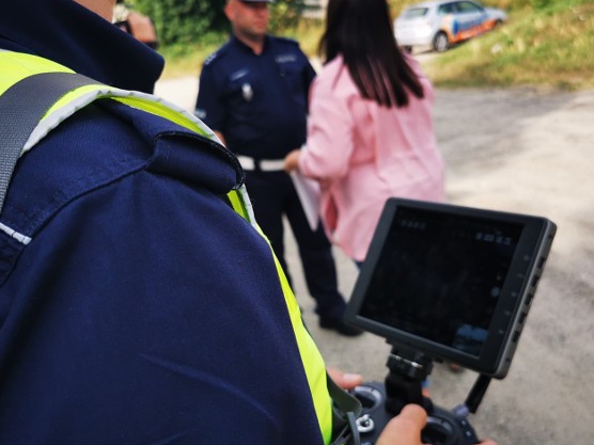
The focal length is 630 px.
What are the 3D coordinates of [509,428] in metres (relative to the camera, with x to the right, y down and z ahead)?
(0.85, 0.83, 2.48)

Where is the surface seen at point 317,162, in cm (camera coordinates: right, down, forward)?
(9, -25, 266)

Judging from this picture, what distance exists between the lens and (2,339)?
45 centimetres

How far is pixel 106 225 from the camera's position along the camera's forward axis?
49 cm

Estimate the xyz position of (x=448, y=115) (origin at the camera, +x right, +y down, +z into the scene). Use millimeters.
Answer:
(1572, -1108, 6551)

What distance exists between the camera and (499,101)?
4.44m

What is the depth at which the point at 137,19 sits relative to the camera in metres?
4.20

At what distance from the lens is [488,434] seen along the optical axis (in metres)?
2.48

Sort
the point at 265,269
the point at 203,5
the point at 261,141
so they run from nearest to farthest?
the point at 265,269, the point at 261,141, the point at 203,5

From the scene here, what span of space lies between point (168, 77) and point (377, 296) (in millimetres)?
21190

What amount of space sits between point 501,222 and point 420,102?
1.45 metres

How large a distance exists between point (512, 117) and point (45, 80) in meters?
4.20

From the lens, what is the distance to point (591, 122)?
309 centimetres

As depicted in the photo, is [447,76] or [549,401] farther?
[447,76]

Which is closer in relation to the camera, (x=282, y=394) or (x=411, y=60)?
(x=282, y=394)

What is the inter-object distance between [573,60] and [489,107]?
118 inches

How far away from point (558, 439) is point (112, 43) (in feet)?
7.27

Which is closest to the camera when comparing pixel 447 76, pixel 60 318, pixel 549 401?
pixel 60 318

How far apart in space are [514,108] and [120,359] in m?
3.85

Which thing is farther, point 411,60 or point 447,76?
point 447,76

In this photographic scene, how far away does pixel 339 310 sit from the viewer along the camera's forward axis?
11.9 ft

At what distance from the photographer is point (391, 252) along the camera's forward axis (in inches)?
57.6

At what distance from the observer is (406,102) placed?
261cm
